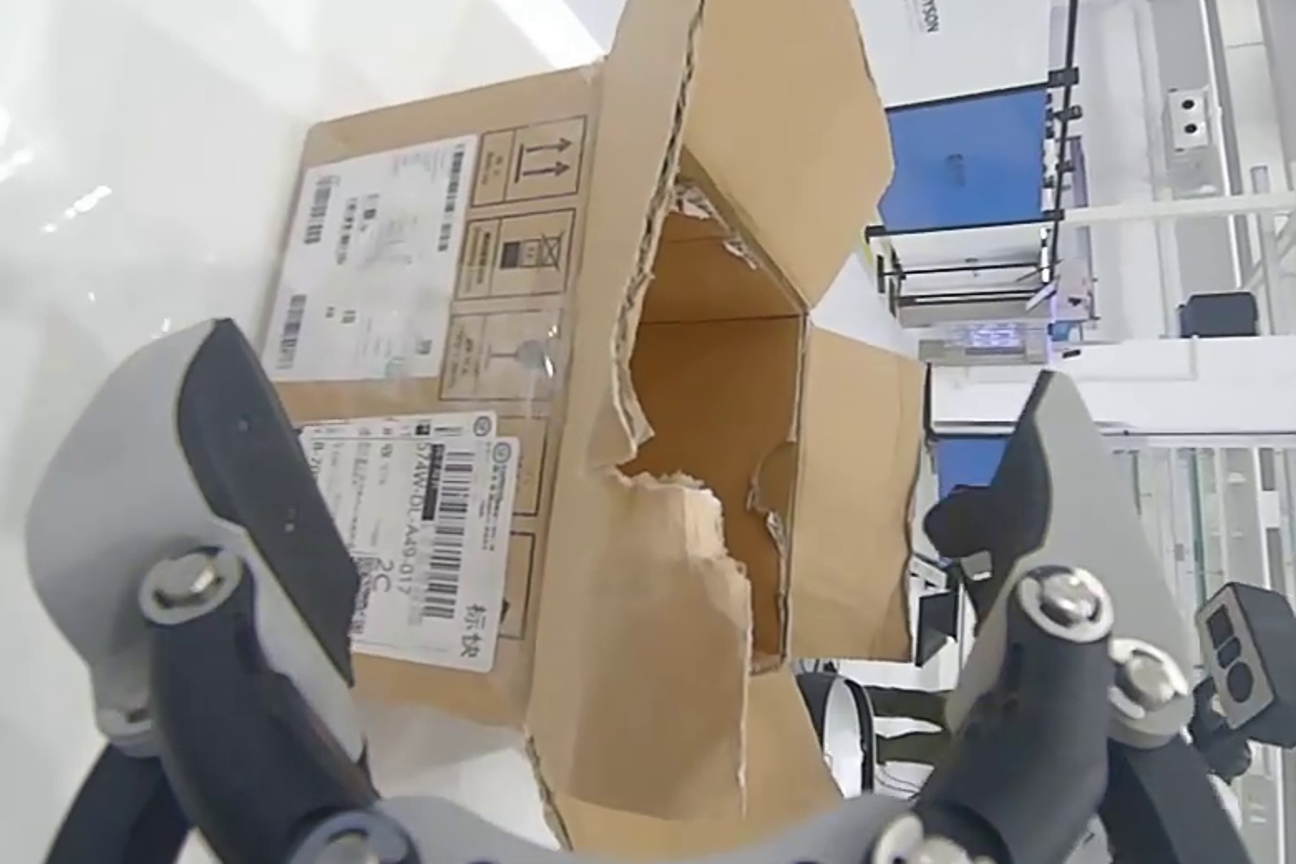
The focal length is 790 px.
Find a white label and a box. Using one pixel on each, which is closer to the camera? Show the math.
White label: pixel (419, 493), depth ≈ 27.7 cm
Box: pixel (684, 427), depth ≈ 57.1 cm
Comparison: 27.7 < 57.1
Closer to the camera: white label
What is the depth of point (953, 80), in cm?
336.4
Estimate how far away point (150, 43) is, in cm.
30.1
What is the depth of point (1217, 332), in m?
6.494
